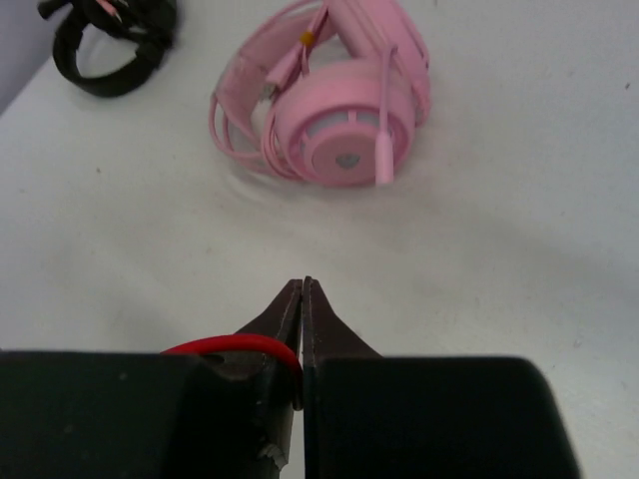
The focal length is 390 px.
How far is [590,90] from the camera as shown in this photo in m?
0.31

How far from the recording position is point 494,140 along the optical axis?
1.041ft

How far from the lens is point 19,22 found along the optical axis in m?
0.56

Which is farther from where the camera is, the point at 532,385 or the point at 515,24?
the point at 515,24

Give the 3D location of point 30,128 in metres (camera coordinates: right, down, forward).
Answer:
(-0.396, -0.161, 0.529)

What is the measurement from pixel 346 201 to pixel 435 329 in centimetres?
13.0

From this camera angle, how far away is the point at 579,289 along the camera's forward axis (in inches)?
10.29

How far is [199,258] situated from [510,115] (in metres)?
0.30

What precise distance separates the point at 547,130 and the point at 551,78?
51mm

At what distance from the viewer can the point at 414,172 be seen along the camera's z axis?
32.9 cm

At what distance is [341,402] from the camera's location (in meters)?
0.03

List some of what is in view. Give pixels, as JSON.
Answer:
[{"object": "thin red cable", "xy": [228, 345]}]

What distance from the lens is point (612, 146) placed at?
287mm

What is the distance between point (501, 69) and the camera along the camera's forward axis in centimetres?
33.8

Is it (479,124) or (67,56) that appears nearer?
(479,124)

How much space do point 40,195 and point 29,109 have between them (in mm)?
166

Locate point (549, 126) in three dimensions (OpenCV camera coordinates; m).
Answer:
(0.182, -0.095, 0.307)

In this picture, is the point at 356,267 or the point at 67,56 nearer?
the point at 356,267
